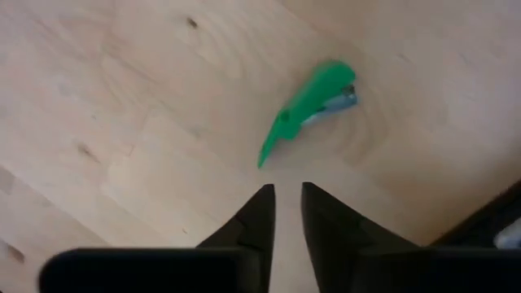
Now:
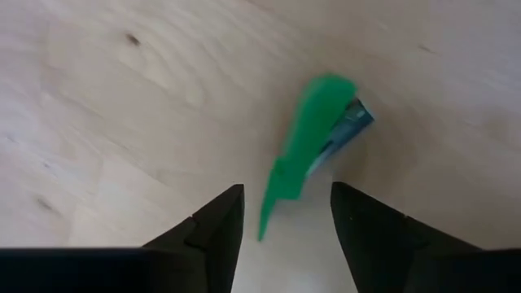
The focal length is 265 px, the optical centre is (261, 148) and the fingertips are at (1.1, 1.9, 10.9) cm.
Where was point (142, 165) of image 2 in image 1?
[180, 122]
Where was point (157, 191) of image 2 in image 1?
[190, 145]
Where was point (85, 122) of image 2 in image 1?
[137, 83]
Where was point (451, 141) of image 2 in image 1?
[412, 122]
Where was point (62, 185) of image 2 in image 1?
[105, 135]
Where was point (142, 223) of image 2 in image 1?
[172, 172]
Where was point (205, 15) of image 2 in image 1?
[253, 12]
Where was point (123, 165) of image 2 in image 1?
[164, 121]
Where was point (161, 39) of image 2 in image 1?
[216, 26]
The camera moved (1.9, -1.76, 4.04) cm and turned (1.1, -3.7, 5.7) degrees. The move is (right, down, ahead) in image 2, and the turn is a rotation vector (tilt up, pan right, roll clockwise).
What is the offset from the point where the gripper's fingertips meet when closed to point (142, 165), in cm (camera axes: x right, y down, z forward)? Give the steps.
In image 1: (180, 122)
Lens distortion: small
With the camera's turn undone = (180, 122) rotated by (-1.1, 3.7, -5.7) degrees = (197, 135)
Shift in x = 197 − 142 = 55 px
Pixels from centre = 197 − 261 = -64 px
Depth = (focal length × move right − pixels from centre × move ahead) ÷ shift = (265 × 1.9 − (-64) × 4.04) ÷ 55 = (503.5 − (-258.56)) ÷ 55 = 762.06 ÷ 55 = 13.9 cm
Right of the camera = (x − centre x) × depth ÷ focal length = (142 − 261) × 13.9 ÷ 265 = -6.2 cm
Down from the camera = (y − centre y) × depth ÷ focal length = (165 − 148) × 13.9 ÷ 265 = 0.9 cm
From the fingertips = (right, down, depth) − fingertips = (-6.2, 0.9, 13.9) − (1.1, 1.9, 10.9) = (-7.3, -1.0, 3.0) cm
If I closed now, would that point be between the fingertips? no
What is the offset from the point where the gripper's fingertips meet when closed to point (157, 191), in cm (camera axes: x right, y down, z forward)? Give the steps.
In image 1: (190, 145)
Lens distortion: small
With the camera's turn undone = (190, 145) rotated by (-1.1, 3.7, -5.7) degrees = (208, 156)
Shift in x = 208 − 157 = 51 px
Pixels from centre = 208 − 261 = -53 px
Depth = (focal length × move right − pixels from centre × move ahead) ÷ shift = (265 × 1.9 − (-53) × 4.04) ÷ 51 = (503.5 − (-214.12)) ÷ 51 = 717.62 ÷ 51 = 14.1 cm
Right of the camera = (x − centre x) × depth ÷ focal length = (157 − 261) × 14.1 ÷ 265 = -5.5 cm
Down from the camera = (y − centre y) × depth ÷ focal length = (191 − 148) × 14.1 ÷ 265 = 2.3 cm
From the fingertips = (right, down, depth) − fingertips = (-5.5, 2.3, 14.1) − (1.1, 1.9, 10.9) = (-6.6, 0.4, 3.2) cm
If I closed now, would that point be between the fingertips? no
